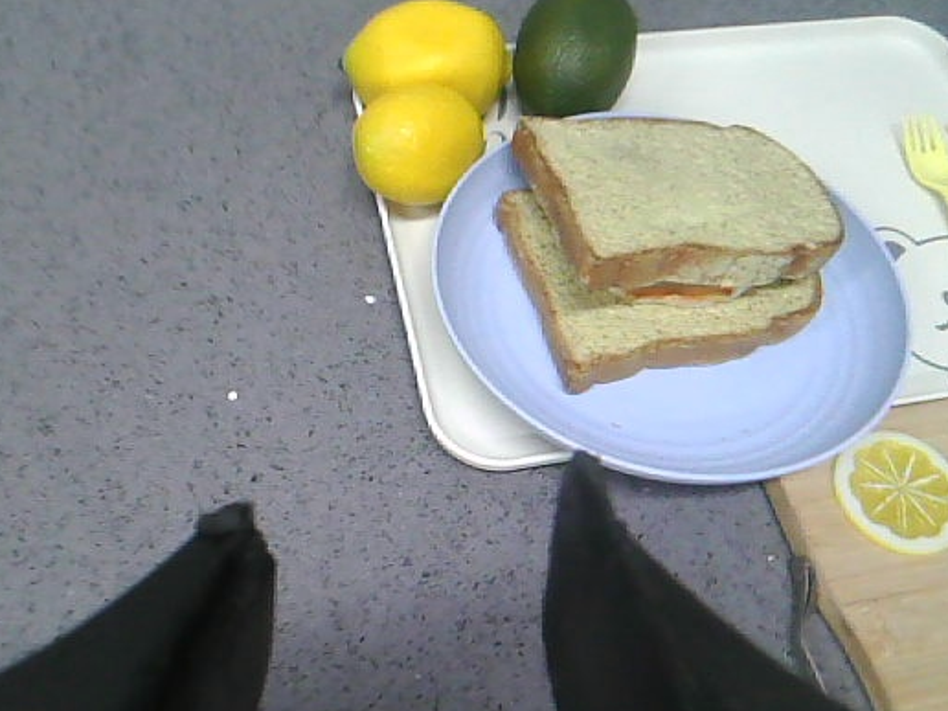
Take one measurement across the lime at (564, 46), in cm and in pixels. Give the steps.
Actual size ≈ 6.3 cm
Opposite edges: (517, 40), (634, 55)
Apparent size = √((634 − 517)² + (55 − 40)²) = 118 px
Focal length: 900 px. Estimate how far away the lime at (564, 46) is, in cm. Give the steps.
Depth = focal length × actual size ÷ apparent size = 900 × 6.3 ÷ 118 = 48.1 cm
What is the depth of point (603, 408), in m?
0.411
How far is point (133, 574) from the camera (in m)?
0.372
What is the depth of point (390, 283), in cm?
46.0
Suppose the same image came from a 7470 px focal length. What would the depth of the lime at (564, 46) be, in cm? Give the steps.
Depth = focal length × actual size ÷ apparent size = 7470 × 6.3 ÷ 118 = 398.8 cm
